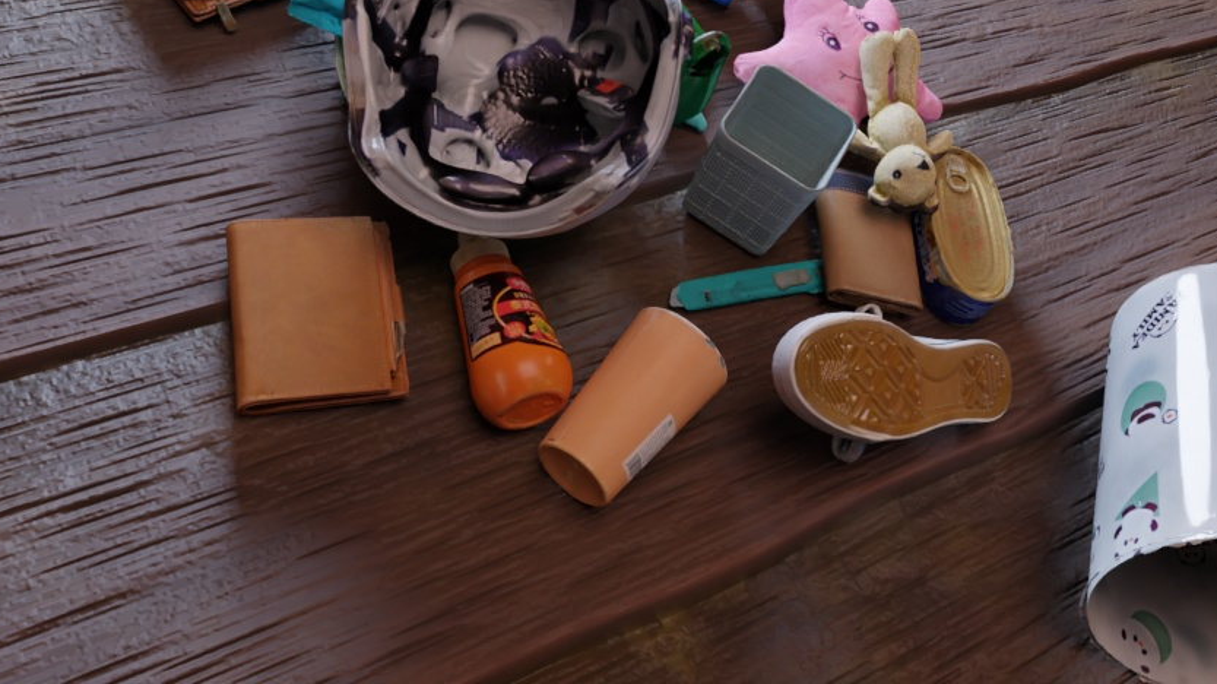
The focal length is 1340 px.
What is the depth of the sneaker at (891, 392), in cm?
97.9
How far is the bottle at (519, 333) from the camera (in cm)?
90.6
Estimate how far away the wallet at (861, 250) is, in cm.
107.5
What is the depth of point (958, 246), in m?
1.088
